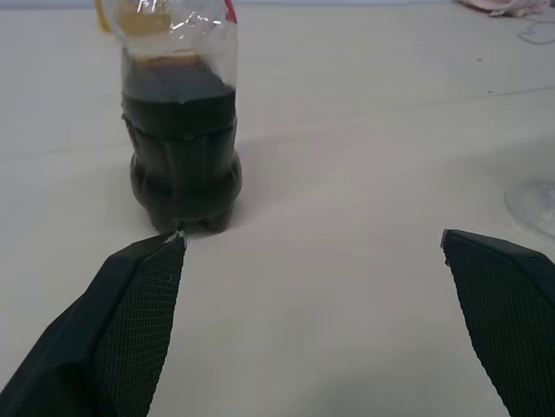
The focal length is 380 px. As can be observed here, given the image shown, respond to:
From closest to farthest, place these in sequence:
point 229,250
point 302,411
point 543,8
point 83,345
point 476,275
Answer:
point 83,345, point 476,275, point 302,411, point 229,250, point 543,8

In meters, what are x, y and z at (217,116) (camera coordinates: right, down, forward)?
(-0.026, -0.040, 0.164)

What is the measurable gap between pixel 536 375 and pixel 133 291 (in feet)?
0.24

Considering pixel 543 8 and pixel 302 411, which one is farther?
pixel 543 8

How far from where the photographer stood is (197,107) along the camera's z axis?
0.516 ft

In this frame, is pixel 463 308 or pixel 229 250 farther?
pixel 229 250

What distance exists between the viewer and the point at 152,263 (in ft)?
0.26

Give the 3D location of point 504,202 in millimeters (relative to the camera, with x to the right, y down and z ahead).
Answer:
(145, -4, 238)

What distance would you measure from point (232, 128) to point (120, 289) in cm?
12.3

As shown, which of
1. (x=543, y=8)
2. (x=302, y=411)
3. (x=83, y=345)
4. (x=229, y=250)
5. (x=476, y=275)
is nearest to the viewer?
(x=83, y=345)

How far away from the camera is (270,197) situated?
0.22 meters

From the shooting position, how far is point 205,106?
0.16m

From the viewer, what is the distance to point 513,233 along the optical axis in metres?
0.22

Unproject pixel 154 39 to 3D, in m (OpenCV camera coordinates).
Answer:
(-0.049, -0.068, 0.150)

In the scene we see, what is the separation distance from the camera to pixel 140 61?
15.2cm

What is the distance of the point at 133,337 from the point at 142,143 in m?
0.12

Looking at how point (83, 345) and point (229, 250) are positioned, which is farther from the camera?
point (229, 250)

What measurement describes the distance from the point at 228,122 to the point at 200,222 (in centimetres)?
5.5

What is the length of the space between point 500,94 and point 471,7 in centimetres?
44.8

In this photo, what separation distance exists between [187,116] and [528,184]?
231mm

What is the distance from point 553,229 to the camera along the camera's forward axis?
22.2cm

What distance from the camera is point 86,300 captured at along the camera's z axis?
6.4 cm

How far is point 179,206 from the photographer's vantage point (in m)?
0.18
